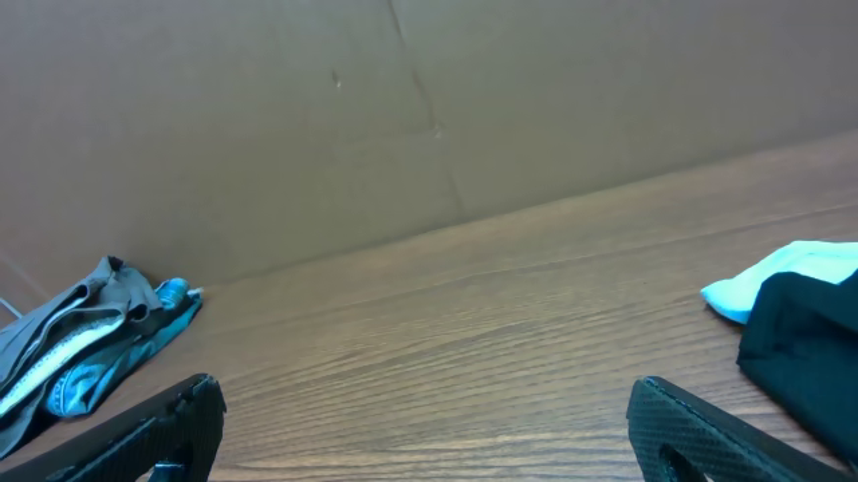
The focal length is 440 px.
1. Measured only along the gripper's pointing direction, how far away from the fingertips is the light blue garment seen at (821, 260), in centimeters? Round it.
Something like 22 cm.
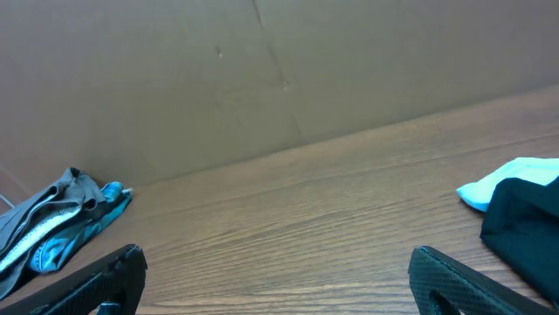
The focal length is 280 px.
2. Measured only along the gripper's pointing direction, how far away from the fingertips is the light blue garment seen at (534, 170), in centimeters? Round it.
Something like 22 cm.
